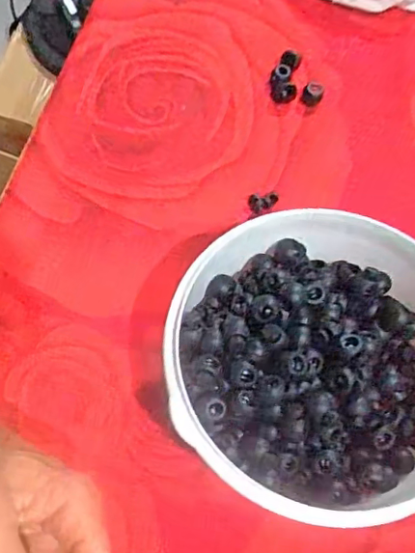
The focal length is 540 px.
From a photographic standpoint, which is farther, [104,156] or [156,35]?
[156,35]

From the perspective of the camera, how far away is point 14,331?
0.33m

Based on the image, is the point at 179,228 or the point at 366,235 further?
the point at 179,228

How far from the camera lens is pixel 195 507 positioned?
0.30 metres

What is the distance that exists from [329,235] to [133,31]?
23.8cm

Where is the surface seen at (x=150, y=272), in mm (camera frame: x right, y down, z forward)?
(-39, -1, 362)

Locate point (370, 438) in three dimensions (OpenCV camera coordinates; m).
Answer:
(0.085, 0.086, 0.284)

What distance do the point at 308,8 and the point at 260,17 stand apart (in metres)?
0.04

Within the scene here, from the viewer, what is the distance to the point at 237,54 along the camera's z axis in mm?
449

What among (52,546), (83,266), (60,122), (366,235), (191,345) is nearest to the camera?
(52,546)

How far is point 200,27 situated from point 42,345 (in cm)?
28.4

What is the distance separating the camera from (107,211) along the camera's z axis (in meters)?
0.38

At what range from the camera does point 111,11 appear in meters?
0.44

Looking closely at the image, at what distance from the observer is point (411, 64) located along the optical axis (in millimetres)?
458

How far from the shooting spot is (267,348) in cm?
28.7

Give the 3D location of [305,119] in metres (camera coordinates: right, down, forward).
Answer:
(0.069, -0.112, 0.432)

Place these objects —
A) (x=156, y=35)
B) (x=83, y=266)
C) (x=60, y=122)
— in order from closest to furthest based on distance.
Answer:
1. (x=83, y=266)
2. (x=60, y=122)
3. (x=156, y=35)

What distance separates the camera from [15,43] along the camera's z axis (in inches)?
31.28

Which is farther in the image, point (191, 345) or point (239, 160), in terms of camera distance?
point (239, 160)

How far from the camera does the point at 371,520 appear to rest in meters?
0.24

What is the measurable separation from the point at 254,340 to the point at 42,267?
153mm

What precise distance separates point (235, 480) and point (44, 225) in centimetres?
21.6

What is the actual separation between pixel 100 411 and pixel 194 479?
70 mm
